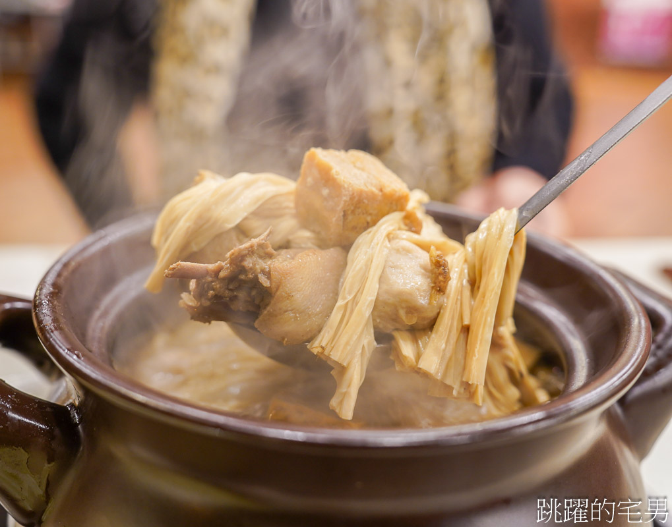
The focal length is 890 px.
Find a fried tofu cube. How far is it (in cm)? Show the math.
Position in the image: (346, 194)
Endpoints: (295, 198), (408, 190)
Apparent size = √((408 - 295)² + (198 - 190)²) = 113 px
Physical size ≈ 4.4 cm
Depth = focal length × physical size / apparent size = 890 × 4.4 / 113 = 34.7 cm
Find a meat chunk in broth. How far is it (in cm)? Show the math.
Position in the image: (266, 288)
Endpoints: (166, 275), (337, 288)
Apparent size = √((337 - 166)² + (288 - 275)²) = 171 px
Physical size ≈ 6.2 cm
Depth = focal length × physical size / apparent size = 890 × 6.2 / 171 = 32.3 cm
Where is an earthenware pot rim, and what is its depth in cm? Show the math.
Position in the image: (306, 434)
Endpoints: (47, 350), (635, 378)
Apparent size = √((635 - 47)² + (378 - 350)²) = 589 px
Physical size ≈ 19.4 cm
Depth = focal length × physical size / apparent size = 890 × 19.4 / 589 = 29.3 cm
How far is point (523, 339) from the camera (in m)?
0.421
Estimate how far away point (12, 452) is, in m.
0.312
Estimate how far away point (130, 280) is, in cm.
41.1
